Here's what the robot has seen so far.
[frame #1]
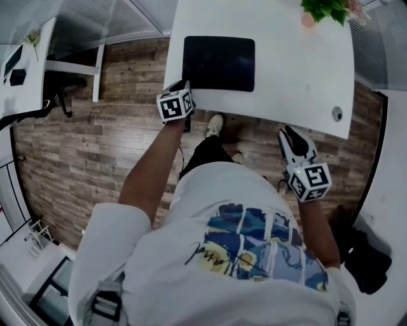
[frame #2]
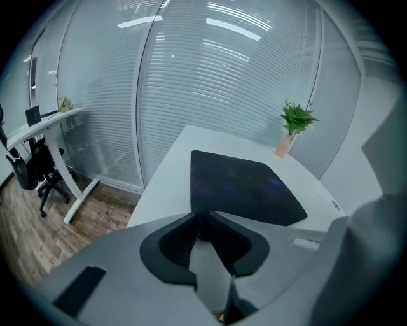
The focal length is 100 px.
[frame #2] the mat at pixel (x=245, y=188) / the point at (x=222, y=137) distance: 13 in.
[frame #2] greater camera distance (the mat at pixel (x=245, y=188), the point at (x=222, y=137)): The point at (x=222, y=137).
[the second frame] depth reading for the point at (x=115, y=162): 27 in.
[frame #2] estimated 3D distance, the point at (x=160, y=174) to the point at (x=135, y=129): 22 in.
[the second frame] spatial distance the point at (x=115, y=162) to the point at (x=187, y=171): 35 in.
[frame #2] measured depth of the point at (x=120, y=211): 25 in.
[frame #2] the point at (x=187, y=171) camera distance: 7 in.
